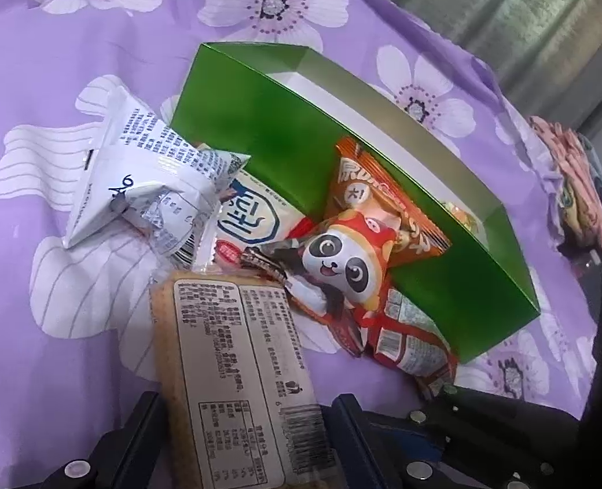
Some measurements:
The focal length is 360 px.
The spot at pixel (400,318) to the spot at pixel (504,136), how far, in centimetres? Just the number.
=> 61.6
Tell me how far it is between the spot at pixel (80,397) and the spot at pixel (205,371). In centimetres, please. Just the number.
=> 4.4
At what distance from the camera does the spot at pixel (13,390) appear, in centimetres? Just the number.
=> 7.8
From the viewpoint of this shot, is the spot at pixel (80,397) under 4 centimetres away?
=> no
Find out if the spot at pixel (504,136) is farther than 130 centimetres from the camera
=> no
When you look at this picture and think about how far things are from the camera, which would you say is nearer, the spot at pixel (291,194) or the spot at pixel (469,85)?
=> spot at pixel (291,194)
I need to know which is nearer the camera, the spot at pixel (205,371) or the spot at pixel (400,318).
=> spot at pixel (205,371)
